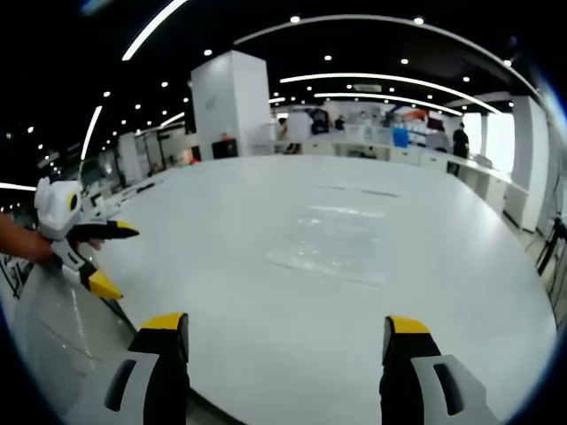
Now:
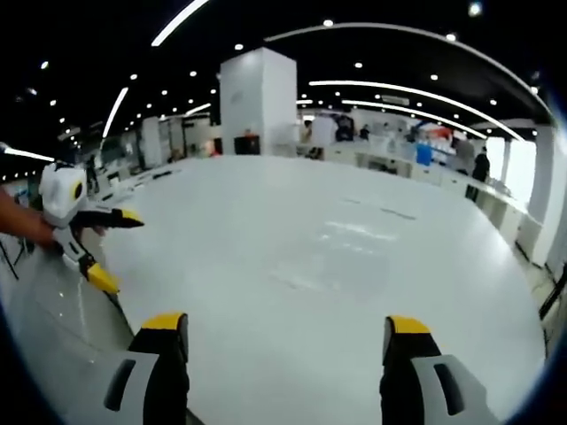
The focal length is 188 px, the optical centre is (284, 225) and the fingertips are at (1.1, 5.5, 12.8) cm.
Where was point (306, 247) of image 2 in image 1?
[295, 234]
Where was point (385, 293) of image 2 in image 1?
[380, 269]
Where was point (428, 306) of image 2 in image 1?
[423, 277]
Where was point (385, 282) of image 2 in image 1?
[378, 258]
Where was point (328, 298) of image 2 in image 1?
[324, 279]
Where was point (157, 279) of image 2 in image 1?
[156, 282]
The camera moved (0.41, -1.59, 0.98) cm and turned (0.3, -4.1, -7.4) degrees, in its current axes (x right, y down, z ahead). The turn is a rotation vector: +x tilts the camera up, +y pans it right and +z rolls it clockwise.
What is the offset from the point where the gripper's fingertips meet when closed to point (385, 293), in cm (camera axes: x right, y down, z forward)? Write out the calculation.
In image 1: (380, 269)
Lens distortion: too large to triangulate
Depth by eye ≈ 22.7 cm
Right of the camera ≈ 14.4 cm
Down from the camera ≈ 9.7 cm
From the fingertips = (right, down, depth) - fingertips = (14.4, 9.7, 22.7) - (1.1, 5.5, 12.8) = (13.3, 4.2, 9.9) cm
Is that point where the fingertips would close? no
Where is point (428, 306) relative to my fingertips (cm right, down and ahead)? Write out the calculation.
In image 1: (423, 277)
Lens distortion: too large to triangulate
Depth by eye ≈ 19.2 cm
Right of the camera ≈ 20.7 cm
Down from the camera ≈ 11.7 cm
From the fingertips = (right, down, depth) - fingertips = (20.7, 11.7, 19.2) - (1.1, 5.5, 12.8) = (19.6, 6.2, 6.4) cm
Is that point where the fingertips would close? no
